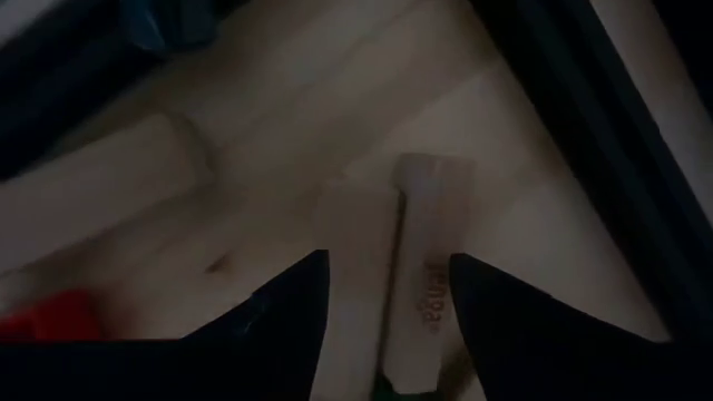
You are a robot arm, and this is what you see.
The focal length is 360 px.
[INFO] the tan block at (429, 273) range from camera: 4 in
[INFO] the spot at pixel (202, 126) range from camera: 5 in
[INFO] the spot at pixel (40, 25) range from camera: 4 in
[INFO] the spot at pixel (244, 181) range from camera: 5 in
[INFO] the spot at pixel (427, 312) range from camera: 4 in
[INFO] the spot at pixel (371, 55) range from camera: 5 in
